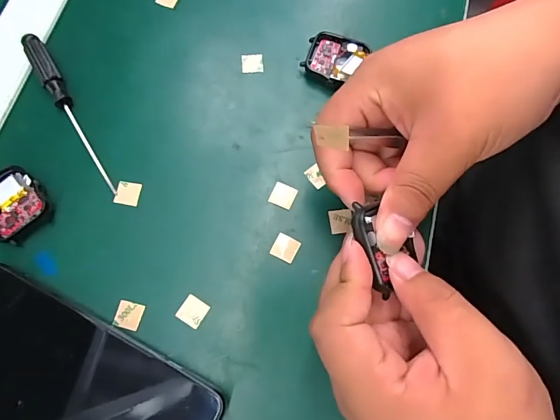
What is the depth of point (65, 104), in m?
0.26
